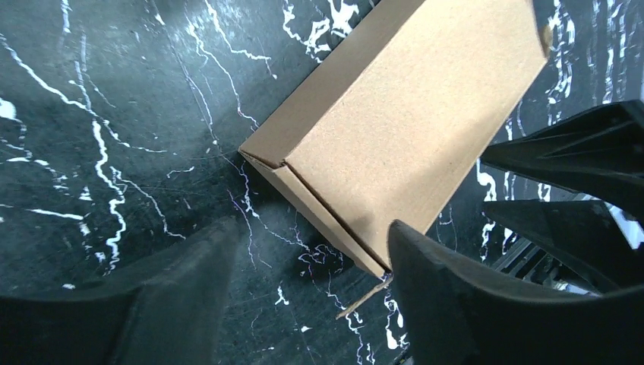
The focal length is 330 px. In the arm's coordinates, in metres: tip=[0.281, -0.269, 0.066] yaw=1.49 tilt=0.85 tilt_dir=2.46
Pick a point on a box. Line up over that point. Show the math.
Box: at (370, 144)
Where the gripper would land: (265, 201)
Error right in the picture ≈ 0.029 m
Error up in the picture ≈ 0.036 m
Picture right, in the arm's axes = (cos(yaw), sin(yaw)) = (cos(1.49), sin(1.49)) = (0.081, 0.997)
Picture up, in the arm's axes = (-sin(yaw), cos(yaw)) = (-0.997, 0.081)
Move = error right × picture right + error up × picture up = 0.029 × (0.081, 0.997) + 0.036 × (-0.997, 0.081) = (-0.034, 0.032) m
New position = tip + move = (0.281, -0.269) + (-0.034, 0.032) = (0.247, -0.237) m
Distance to move = √((-0.034)² + 0.032²) = 0.047 m
Lined up before moving (within 0.02 m)? 0.047 ≥ 0.02, so no
